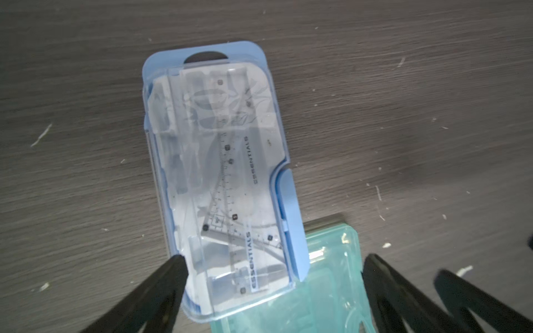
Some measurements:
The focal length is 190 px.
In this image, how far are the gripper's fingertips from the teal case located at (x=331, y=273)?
133 mm
